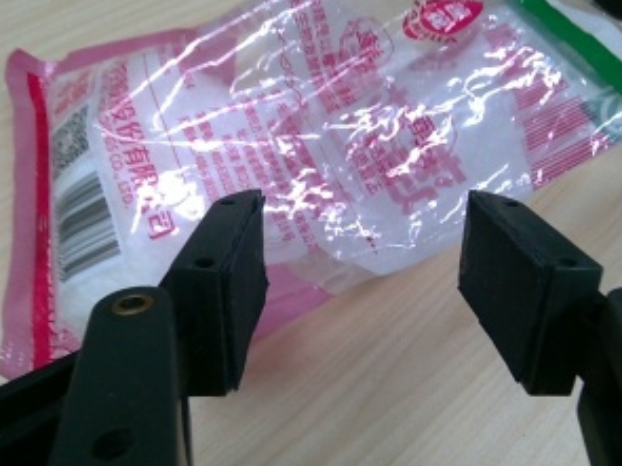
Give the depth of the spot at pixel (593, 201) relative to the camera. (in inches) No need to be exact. 8 in.
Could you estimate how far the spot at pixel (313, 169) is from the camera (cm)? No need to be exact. 15 cm.
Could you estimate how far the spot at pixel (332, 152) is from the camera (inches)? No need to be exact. 6 in.
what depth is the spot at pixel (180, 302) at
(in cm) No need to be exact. 8 cm.
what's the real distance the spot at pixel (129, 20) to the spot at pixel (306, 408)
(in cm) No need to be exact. 22 cm.
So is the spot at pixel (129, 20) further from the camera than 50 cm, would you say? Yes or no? No.
